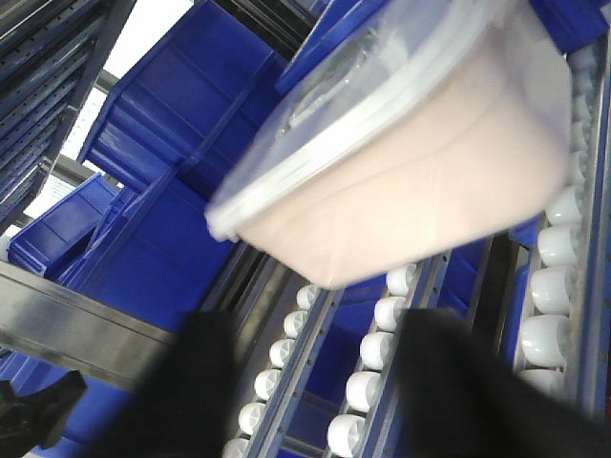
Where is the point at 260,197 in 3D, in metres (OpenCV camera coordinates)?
(-0.034, -0.010, 0.344)

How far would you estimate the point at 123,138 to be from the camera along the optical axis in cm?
84.5

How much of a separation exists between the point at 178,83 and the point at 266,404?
1.947 ft

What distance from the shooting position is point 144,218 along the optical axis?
2.492 ft

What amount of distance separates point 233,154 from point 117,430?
0.79 meters

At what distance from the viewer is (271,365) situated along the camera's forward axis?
528 millimetres

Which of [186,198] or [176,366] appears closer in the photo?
[176,366]

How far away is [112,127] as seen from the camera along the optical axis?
83.4 cm

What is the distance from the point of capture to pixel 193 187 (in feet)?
2.75

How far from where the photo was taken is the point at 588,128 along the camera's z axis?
37.6cm

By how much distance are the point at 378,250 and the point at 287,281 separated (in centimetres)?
31.4

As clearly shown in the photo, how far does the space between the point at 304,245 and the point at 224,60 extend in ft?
1.97

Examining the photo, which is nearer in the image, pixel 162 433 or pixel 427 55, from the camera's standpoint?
pixel 162 433

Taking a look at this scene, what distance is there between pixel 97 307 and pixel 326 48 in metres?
0.39

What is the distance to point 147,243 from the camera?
75.2 centimetres

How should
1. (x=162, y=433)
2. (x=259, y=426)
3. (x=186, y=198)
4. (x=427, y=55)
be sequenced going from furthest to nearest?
(x=186, y=198) → (x=259, y=426) → (x=427, y=55) → (x=162, y=433)

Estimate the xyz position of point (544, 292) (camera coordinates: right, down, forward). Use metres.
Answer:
(0.156, 0.053, 0.313)

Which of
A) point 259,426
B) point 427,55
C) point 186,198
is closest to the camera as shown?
point 427,55

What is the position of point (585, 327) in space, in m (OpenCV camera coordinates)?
(0.161, 0.067, 0.275)

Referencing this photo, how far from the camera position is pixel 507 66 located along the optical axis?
252 millimetres

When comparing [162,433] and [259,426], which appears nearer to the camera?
[162,433]

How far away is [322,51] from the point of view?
20.79 inches

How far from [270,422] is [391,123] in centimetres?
33.0
